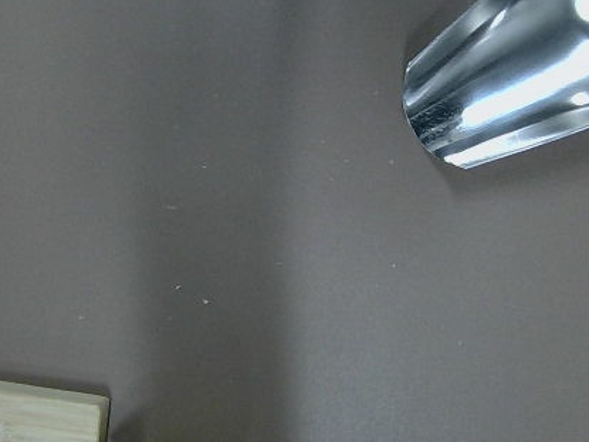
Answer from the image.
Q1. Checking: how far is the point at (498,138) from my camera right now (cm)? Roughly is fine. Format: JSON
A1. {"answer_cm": 37}

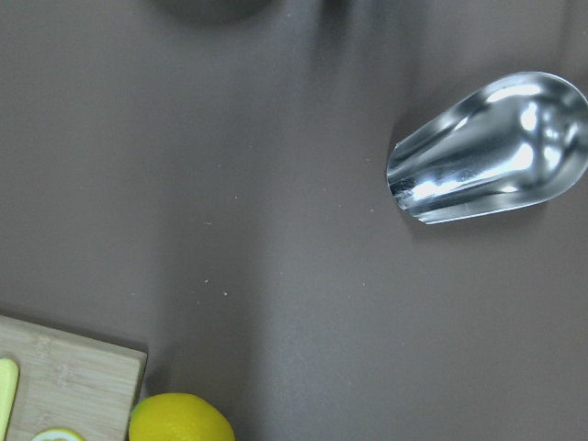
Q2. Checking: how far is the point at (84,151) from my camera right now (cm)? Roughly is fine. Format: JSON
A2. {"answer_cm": 36}

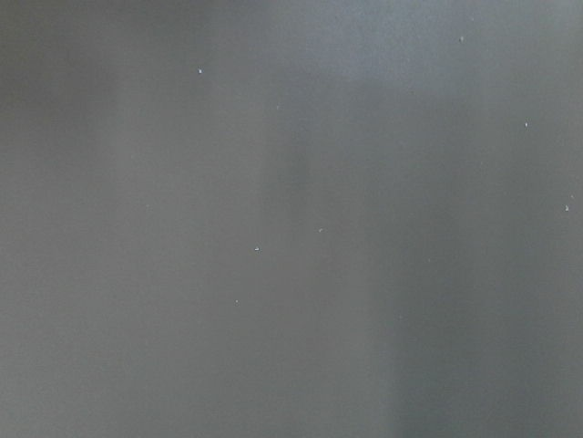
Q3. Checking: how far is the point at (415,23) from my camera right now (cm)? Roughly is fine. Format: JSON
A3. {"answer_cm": 35}

